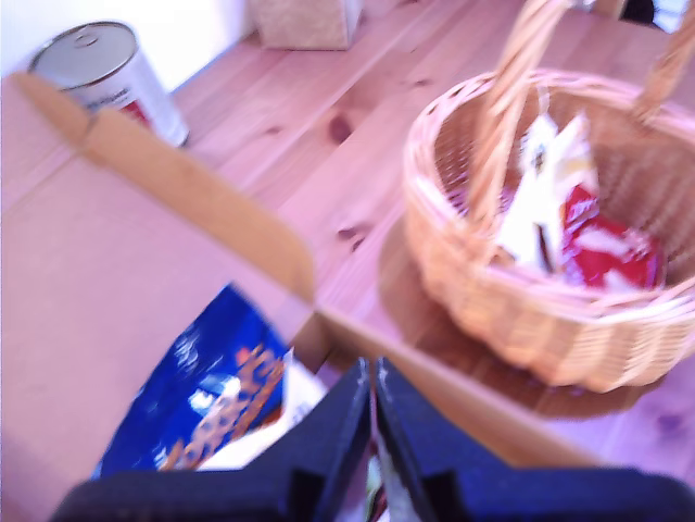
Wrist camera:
### Looking at this photo, what's the depth of the woven basket near [520, 315]? Say it as you would aloud.
Twenty-eight centimetres.

### Give me the depth of the dark blue bag near [205, 401]. Say it as you would aloud.
Twenty-five centimetres.

### So how far away from us is the spot at pixel [668, 400] in this picture? Say it as you would aloud.
Thirty-three centimetres.

### i need the depth for the spot at pixel [79, 291]
Say it as you would aloud.
Thirty-one centimetres.

### Figure out the depth difference between the spot at pixel [304, 62] and the closer spot at pixel [472, 348]
Say it as you would aloud.
Twenty-three centimetres.

### depth from camera for the spot at pixel [363, 471]
Say it as you would aloud.
Eleven centimetres.

